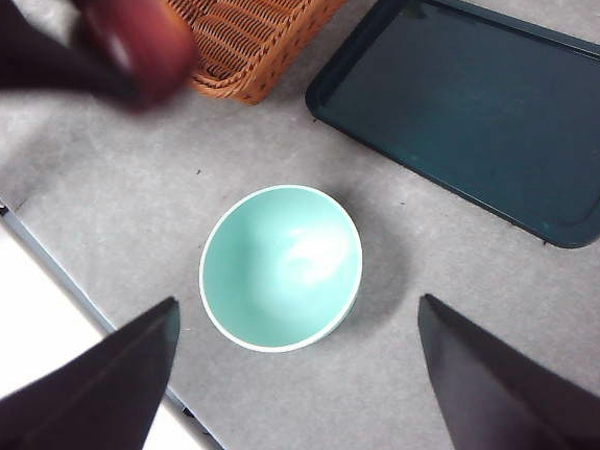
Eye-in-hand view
Q1. Which way and how far, horizontally and vertically, to line the fingers up with the plum seen at (143,34)?
A1. Jog 0.058 m left and 0.065 m up.

Q2. sideways and vertical correction to aim the gripper at the basket seen at (255,18)?
A2. Translate 0.046 m left and 0.069 m up.

Q3. Looking at this frame, how far are the fingertips from the bowl seen at (281,266)?
A3. The fingertips are 0.261 m from the bowl seen at (281,266).

Q4. What's the depth of the basket seen at (255,18) in this frame?
A4. 0.506 m or so.

Q5. How far in the gripper's pointing direction does the plum seen at (143,34) lie beyond the fingertips?
A5. About 0.082 m along the axis.

